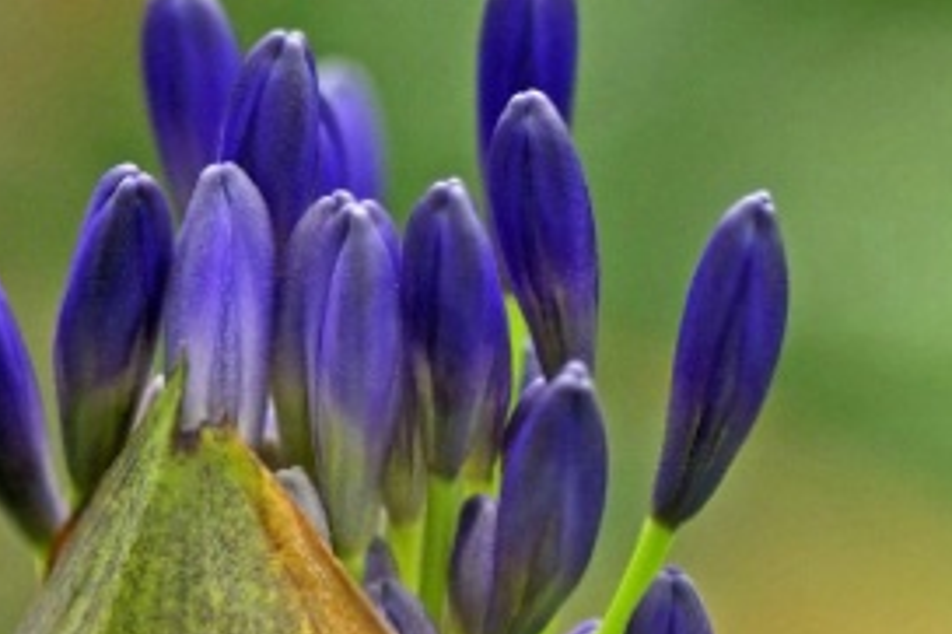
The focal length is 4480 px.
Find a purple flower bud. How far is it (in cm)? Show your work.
Position in the image: (355, 376)
Edges: (348, 555), (365, 204)
Span in pixels = sqrt((365 - 348)^2 + (555 - 204)^2) = 351 px
Physical span: about 1.7 cm
Distance from the camera = focal length * physical span / span in pixels = 4480 * 1.7 / 351 = 21.7 cm
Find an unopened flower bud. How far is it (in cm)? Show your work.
Position in the image: (722, 355)
Edges: (677, 523), (768, 194)
Span in pixels = sqrt((768 - 677)^2 + (523 - 194)^2) = 341 px
Physical span: about 1.7 cm
Distance from the camera = focal length * physical span / span in pixels = 4480 * 1.7 / 341 = 22.3 cm
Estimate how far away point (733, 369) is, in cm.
22.9
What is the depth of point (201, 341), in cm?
21.9
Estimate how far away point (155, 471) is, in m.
0.213
